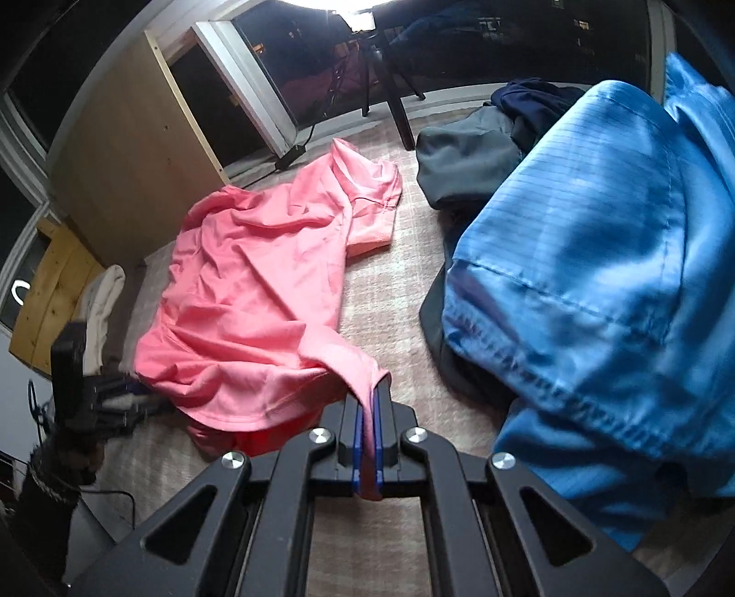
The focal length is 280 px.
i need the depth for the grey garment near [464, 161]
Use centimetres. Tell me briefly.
Roughly 20.7cm.
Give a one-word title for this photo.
Laundry
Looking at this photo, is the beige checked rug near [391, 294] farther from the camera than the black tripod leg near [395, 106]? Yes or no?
No
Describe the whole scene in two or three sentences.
A pink garment is spread on a pale checked surface, and a two-jawed black gripper pinches part of it. A heap of blue, grey and dark fabric sits on the right, while another black gripper-like device is at the left edge. Behind them are a bright light on a black tripod, wooden panels and windows that look out on darkness.
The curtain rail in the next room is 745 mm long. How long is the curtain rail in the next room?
745 mm
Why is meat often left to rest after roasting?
Resting helps the meat keep its juices when it is cut.
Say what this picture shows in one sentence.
A black gripper is holding the edge of a pink garment that lies on a checked surface, with blue and dark clothes piled to the right.
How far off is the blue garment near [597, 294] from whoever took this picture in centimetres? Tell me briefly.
The camera is 9.6cm from the blue garment near [597, 294].
